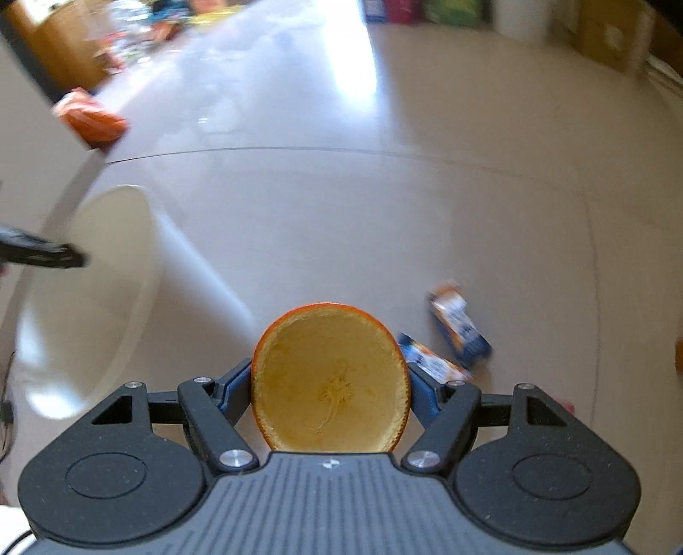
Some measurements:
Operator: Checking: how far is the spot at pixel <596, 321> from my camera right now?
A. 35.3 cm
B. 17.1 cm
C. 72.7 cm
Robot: A. 35.3 cm
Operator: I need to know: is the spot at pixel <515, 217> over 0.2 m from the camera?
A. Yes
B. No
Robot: A. Yes
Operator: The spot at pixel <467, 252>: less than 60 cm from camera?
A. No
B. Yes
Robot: B. Yes
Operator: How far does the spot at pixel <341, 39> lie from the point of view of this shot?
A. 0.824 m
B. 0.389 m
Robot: A. 0.824 m
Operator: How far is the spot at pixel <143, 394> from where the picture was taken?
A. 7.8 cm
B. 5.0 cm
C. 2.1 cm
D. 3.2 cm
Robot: A. 7.8 cm
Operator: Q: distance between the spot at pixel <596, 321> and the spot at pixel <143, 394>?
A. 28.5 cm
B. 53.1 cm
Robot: B. 53.1 cm
